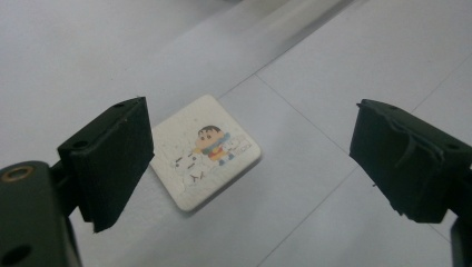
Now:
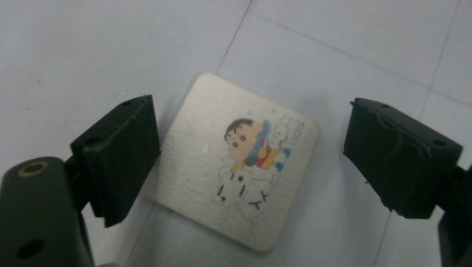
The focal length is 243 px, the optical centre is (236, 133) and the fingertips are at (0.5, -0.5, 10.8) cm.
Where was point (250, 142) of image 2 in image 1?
[212, 141]
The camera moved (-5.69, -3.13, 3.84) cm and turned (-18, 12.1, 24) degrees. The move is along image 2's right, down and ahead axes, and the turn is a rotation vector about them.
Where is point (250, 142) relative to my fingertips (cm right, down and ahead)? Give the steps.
Match in image 1: (212, 141)
Lens distortion: small
With the camera's turn undone = (212, 141) rotated by (18, -12.1, -24) degrees = (147, 85)
Parallax in x = 147 - 250 = -103 px
Pixels from centre = 147 - 236 = -89 px
Depth = (focal length * move right - pixels from centre * move ahead) / parallax = (243 * (-5.69) - (-89) * 3.84) / (-103) = (-1382.67 - (-341.76)) / (-103) = -1040.91 / (-103) = 10.1 cm
Right of the camera = (x - centre x) * depth / focal length = (250 - 236) * 10.1 / 243 = 0.6 cm
Down from the camera = (y - centre y) * depth / focal length = (142 - 133) * 10.1 / 243 = 0.4 cm
From the fingertips = (right, down, depth) - fingertips = (0.6, 0.4, 10.1) - (0.5, -0.5, 10.8) = (0.1, 0.9, -0.7) cm
Between the fingers? yes
